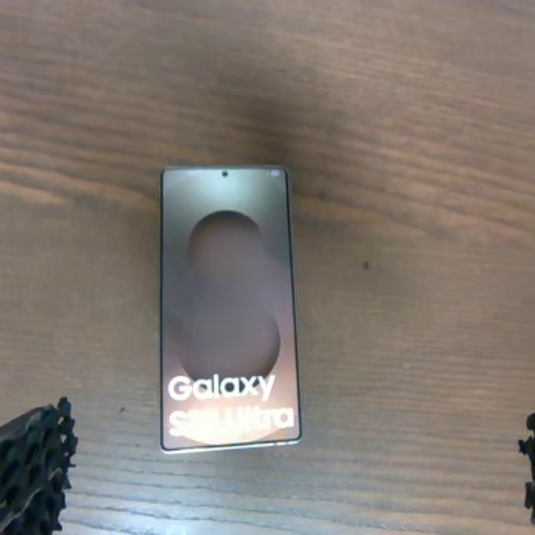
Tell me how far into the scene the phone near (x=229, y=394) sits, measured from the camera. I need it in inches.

Roughly 10.4 inches.

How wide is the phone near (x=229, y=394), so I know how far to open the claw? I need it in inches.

Roughly 2.9 inches.

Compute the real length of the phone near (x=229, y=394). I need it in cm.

Roughly 16.2 centimeters.

